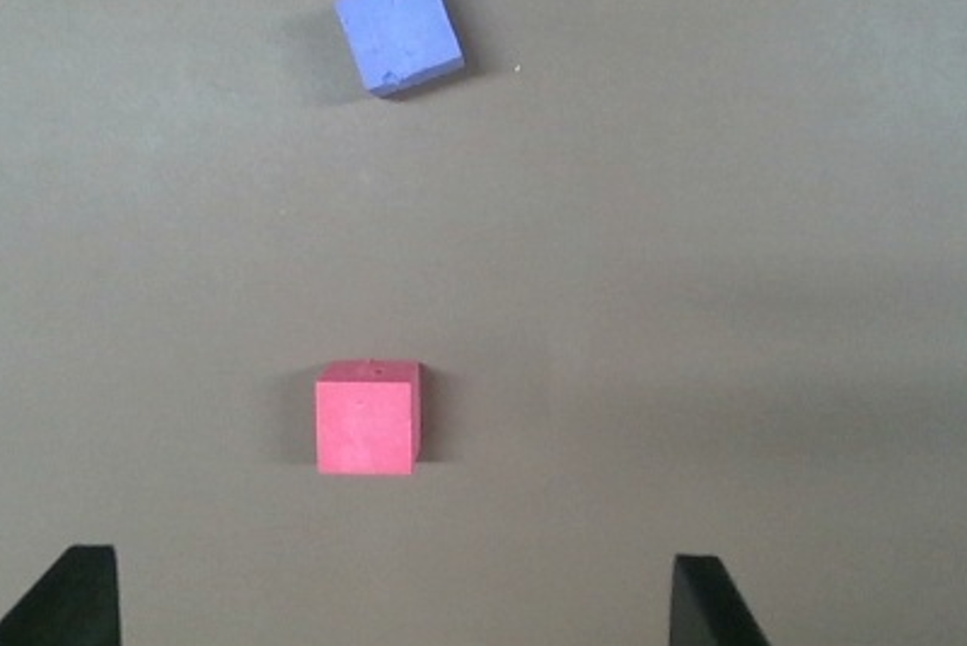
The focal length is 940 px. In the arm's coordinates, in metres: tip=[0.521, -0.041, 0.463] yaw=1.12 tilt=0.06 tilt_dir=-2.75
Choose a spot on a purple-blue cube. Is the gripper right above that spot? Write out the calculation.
Purple-blue cube: at (402, 30)
Where the gripper would land: (470, 309)
Offset right in the image ≈ -0.035 m
Offset up in the image ≈ 0.175 m
Image right, in the arm's axes = (cos(yaw), sin(yaw)) = (cos(1.12), sin(1.12)) = (0.436, 0.900)
Image up, in the arm's axes = (-sin(yaw), cos(yaw)) = (-0.900, 0.436)
Move = offset right · image right + offset up · image up = -0.035 · (0.436, 0.900) + 0.175 · (-0.900, 0.436) = (-0.173, 0.045) m
Target = tip + move = (0.521, -0.041) + (-0.173, 0.045) = (0.348, 0.004) m
Distance to move = √((-0.173)² + 0.045²) = 0.179 m
Lined up (within 0.02 m)? 0.179 ≥ 0.02, so no
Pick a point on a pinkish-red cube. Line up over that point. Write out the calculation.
Pinkish-red cube: at (368, 414)
Where the gripper would land: (470, 309)
Offset right in the image ≈ -0.063 m
Offset up in the image ≈ -0.058 m
Image right, in the arm's axes = (cos(yaw), sin(yaw)) = (cos(1.12), sin(1.12)) = (0.436, 0.900)
Image up, in the arm's axes = (-sin(yaw), cos(yaw)) = (-0.900, 0.436)
Move = offset right · image right + offset up · image up = -0.063 · (0.436, 0.900) + (-0.058) · (-0.900, 0.436) = (0.025, -0.082) m
Target = tip + move = (0.521, -0.041) + (0.025, -0.082) = (0.546, -0.123) m
Distance to move = √(0.025² + (-0.082)²) = 0.086 m
Already lined up (within 0.02 m)? 0.086 ≥ 0.02, so no
